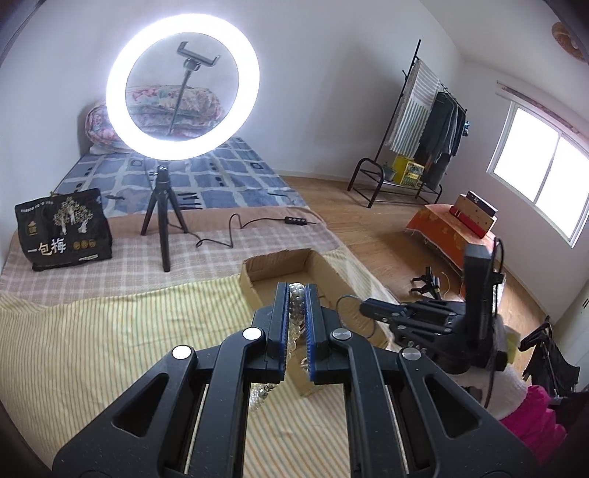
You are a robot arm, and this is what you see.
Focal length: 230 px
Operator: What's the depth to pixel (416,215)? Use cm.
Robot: About 159.9 cm
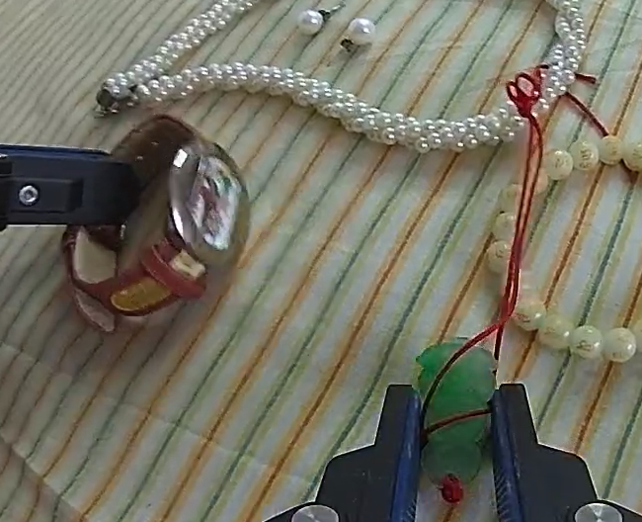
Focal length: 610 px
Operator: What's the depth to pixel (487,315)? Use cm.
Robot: About 13.3 cm
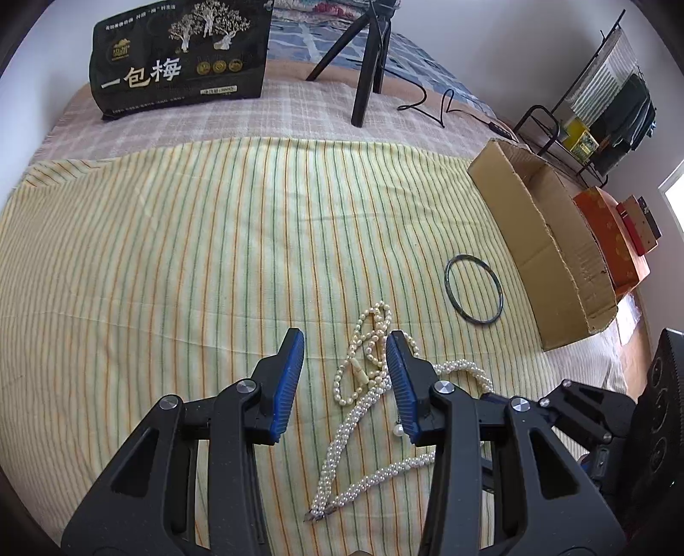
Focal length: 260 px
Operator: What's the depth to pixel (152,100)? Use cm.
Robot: About 20.6 cm
